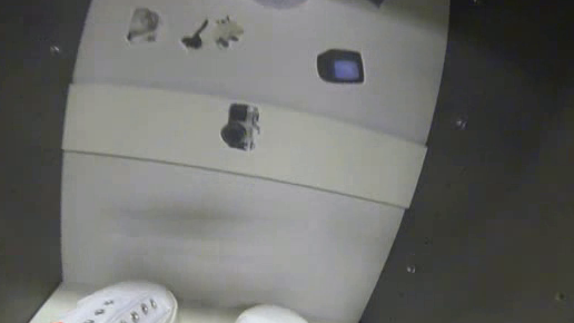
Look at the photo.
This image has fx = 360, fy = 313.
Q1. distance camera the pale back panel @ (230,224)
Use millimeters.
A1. It's roughly 325 millimeters from the lens.

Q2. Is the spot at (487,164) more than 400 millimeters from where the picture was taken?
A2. Nope

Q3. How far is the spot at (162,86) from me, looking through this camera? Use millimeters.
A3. 301 millimeters.

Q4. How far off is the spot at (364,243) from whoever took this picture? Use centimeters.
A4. Depth: 34.9 centimeters.

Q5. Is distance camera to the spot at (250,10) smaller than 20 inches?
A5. Yep

